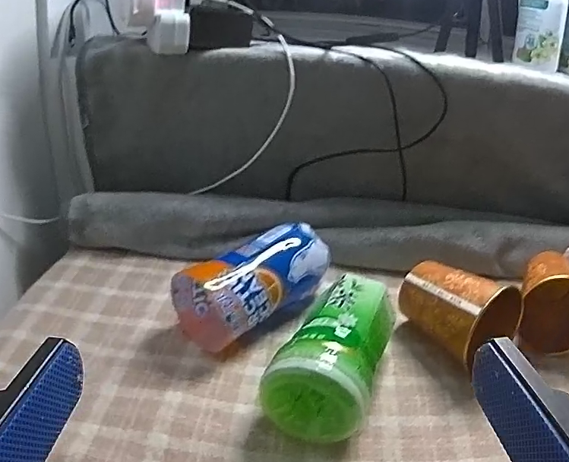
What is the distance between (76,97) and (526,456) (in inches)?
19.77

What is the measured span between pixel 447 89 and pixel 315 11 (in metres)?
0.861

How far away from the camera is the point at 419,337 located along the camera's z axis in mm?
372

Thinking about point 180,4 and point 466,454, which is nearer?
point 466,454

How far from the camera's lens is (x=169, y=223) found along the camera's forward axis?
453 mm

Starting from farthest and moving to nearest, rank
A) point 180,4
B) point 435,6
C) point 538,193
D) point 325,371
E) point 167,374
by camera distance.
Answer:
point 435,6
point 538,193
point 180,4
point 167,374
point 325,371

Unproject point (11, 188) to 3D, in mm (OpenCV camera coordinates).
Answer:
(-291, -43, 438)

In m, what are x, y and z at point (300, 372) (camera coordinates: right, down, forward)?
(0.009, 0.080, 0.255)

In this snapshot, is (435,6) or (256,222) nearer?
(256,222)

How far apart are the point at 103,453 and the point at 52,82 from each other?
39.7cm

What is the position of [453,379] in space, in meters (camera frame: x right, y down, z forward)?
(0.128, 0.114, 0.329)

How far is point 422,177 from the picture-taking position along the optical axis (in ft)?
1.524

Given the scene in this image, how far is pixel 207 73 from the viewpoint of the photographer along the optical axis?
44.1 cm

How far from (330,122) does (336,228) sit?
10.4cm

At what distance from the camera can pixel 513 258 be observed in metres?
0.436

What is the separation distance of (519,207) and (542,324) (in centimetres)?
16.1

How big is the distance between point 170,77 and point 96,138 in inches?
4.45

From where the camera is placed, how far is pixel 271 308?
1.175ft

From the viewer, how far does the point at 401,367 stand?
0.342m

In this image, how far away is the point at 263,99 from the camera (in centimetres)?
44.7

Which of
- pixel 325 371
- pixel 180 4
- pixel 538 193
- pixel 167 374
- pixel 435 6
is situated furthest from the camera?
pixel 435 6

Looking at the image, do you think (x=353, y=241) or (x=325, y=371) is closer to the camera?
(x=325, y=371)

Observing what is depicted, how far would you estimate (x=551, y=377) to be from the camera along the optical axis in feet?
1.059
